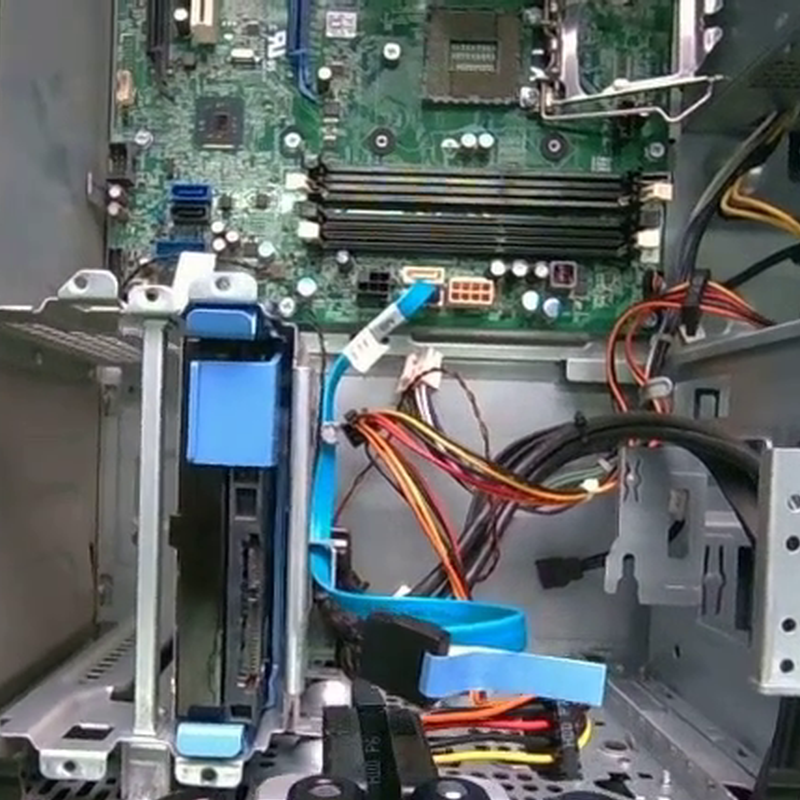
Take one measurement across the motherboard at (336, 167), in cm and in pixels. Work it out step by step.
True size ~ 24.5 cm
Endpoints: (110, 167), (666, 167)
Apparent size = 666 - 110 = 556 px
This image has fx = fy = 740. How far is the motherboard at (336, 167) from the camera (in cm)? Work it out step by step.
Distance from the camera = focal length * true size / apparent size = 740 * 24.5 / 556 = 32.6 cm
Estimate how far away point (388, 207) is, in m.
0.33
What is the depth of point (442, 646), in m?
0.13
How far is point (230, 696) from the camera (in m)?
0.19
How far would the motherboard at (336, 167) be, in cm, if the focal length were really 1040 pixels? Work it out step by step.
Distance from the camera = focal length * true size / apparent size = 1040 * 24.5 / 556 = 45.8 cm
